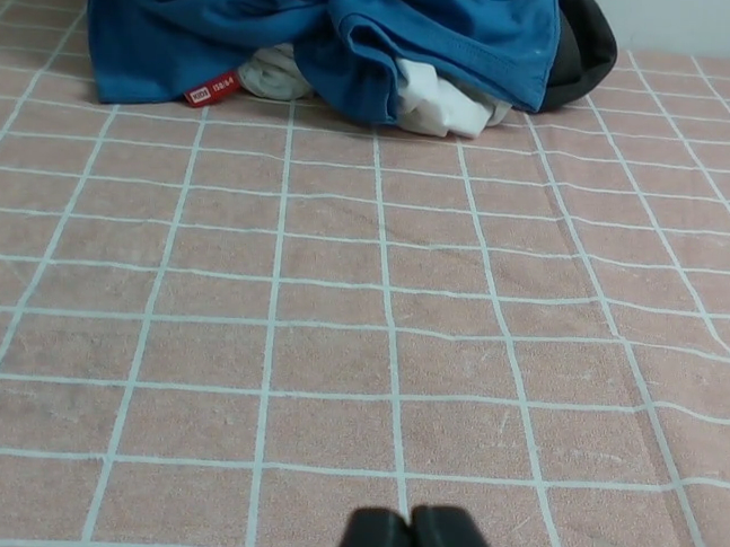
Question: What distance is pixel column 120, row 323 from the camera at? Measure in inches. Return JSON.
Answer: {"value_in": 15.9}

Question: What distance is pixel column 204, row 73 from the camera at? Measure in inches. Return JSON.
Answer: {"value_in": 23.1}

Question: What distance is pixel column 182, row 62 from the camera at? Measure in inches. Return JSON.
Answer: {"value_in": 22.9}

